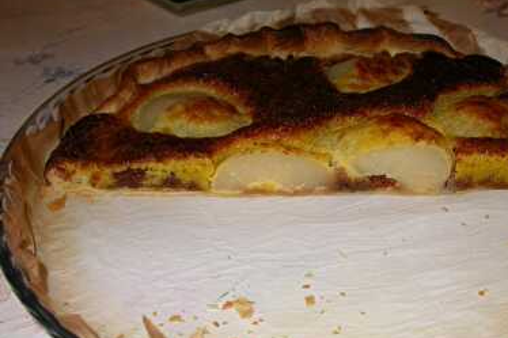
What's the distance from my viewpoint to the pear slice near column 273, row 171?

approximately 42.7 cm

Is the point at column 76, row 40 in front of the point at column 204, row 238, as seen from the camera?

no

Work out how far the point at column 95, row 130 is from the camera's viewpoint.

approximately 43.0 cm

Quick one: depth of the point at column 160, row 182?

approximately 42.8 cm

